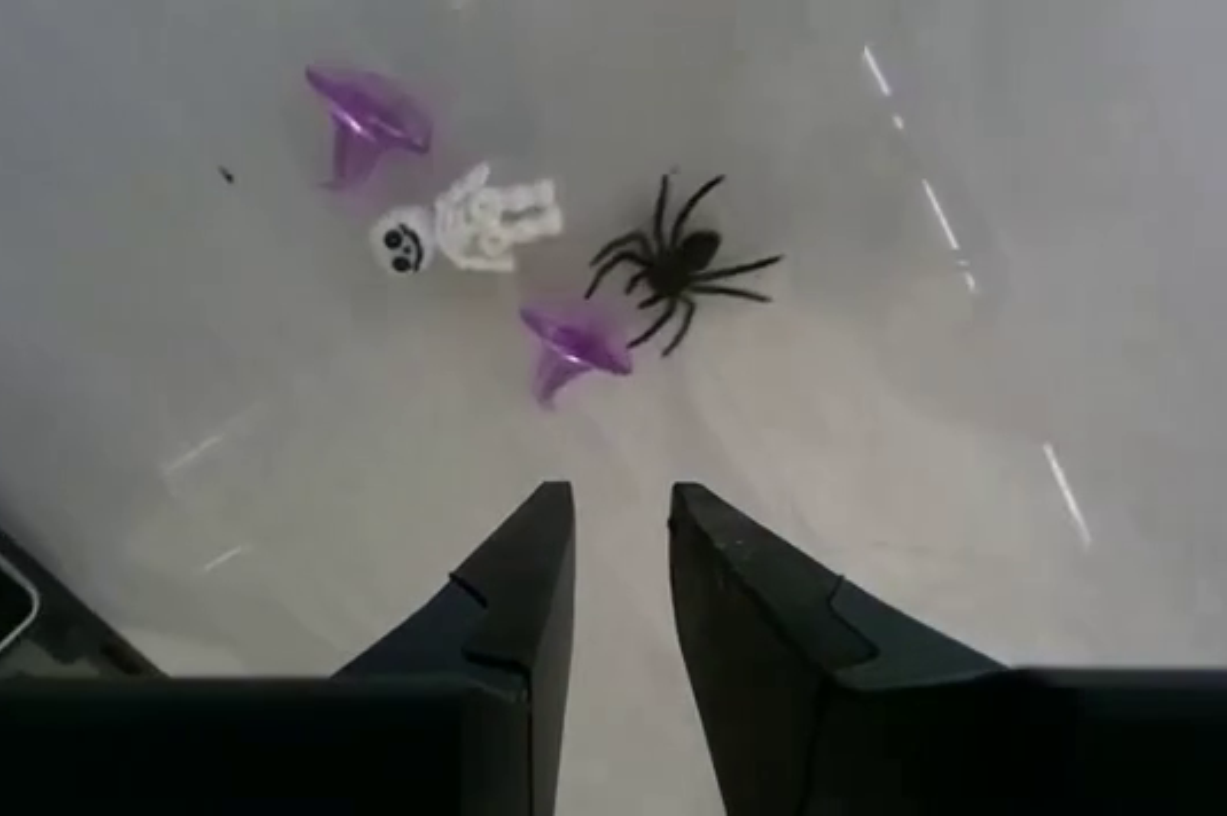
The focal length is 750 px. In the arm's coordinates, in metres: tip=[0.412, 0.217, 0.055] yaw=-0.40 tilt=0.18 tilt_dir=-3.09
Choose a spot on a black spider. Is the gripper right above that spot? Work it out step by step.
Black spider: at (670, 257)
Where the gripper would land: (656, 388)
Offset right in the picture ≈ 0.002 m
Offset up in the picture ≈ 0.027 m
Picture right, in the arm's axes = (cos(yaw), sin(yaw)) = (cos(-0.40), sin(-0.40)) = (0.921, -0.389)
Picture up, in the arm's axes = (-sin(yaw), cos(yaw)) = (0.389, 0.921)
Move = offset right · picture right + offset up · picture up = 0.002 · (0.921, -0.389) + 0.027 · (0.389, 0.921) = (0.012, 0.024) m
Target = tip + move = (0.412, 0.217) + (0.012, 0.024) = (0.424, 0.241) m
Distance to move = √(0.012² + 0.024²) = 0.027 m
Lined up (within 0.02 m)? 0.027 ≥ 0.02, so no
